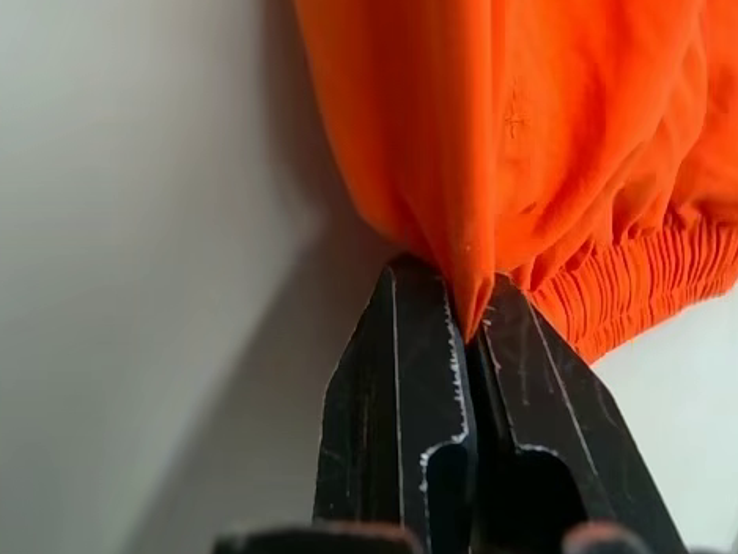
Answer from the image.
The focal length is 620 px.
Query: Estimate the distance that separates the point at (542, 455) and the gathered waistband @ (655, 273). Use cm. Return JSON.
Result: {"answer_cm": 8.8}
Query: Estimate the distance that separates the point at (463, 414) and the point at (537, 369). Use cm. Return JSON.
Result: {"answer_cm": 1.1}
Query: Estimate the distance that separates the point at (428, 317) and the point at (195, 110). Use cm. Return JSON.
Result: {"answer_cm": 4.4}
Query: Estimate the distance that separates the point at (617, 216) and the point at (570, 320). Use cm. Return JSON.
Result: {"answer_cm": 2.3}
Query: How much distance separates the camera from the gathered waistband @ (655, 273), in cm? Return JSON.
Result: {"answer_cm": 13.3}
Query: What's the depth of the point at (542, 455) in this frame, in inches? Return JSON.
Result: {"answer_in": 2.3}
